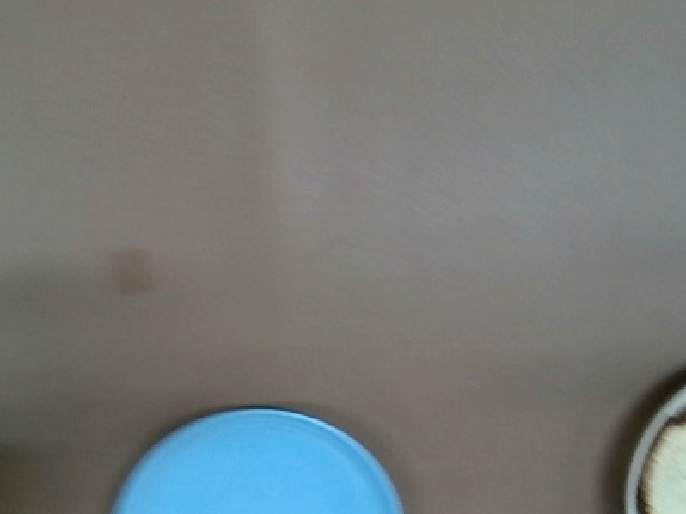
[request] How distant is the surface at (57, 495) from the surface at (47, 157)? (in m) Roughly is fine.
[reply] ~0.23 m
[request] Determine the distance from the surface at (413, 275) to the surface at (468, 430). (in m) Roughly is fine.
[reply] ~0.12 m
[request] How far away does the surface at (57, 495) sit from the point where this was shot? (in m) Roughly is fine.
[reply] ~0.44 m
[request] Between the surface at (600, 389) and the surface at (569, 48), how far is it? (in m) Roughly is fine.
[reply] ~0.24 m
[request] From where this photo was taken, how far away is the surface at (569, 48)? (in m) Roughly is fine.
[reply] ~0.47 m
[request] Tell me how far into the scene the surface at (189, 444) sits, measured from the camera. (in m) Roughly is fine.
[reply] ~0.44 m
[request] depth of the surface at (468, 430)
(in m) Roughly is fine.
[reply] ~0.48 m
[request] How far from the camera would you say the surface at (47, 157) is? (in m) Roughly is fine.
[reply] ~0.43 m
